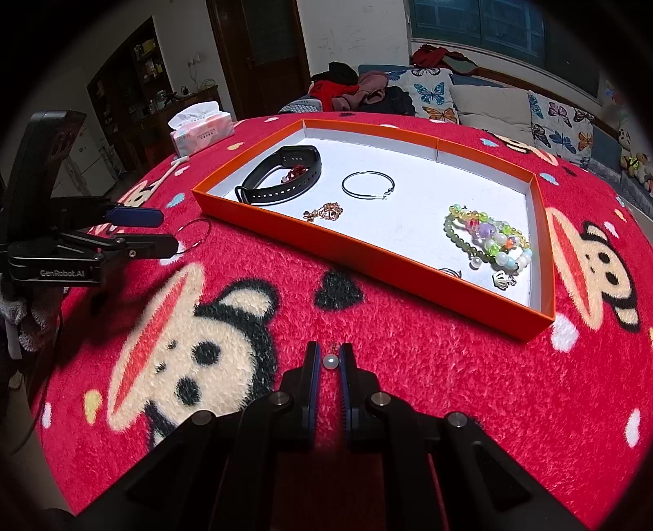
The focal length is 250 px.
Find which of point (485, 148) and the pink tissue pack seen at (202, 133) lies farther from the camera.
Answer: The pink tissue pack seen at (202, 133).
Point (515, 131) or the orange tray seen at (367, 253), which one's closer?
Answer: The orange tray seen at (367, 253).
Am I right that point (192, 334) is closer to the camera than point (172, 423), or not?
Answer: No.
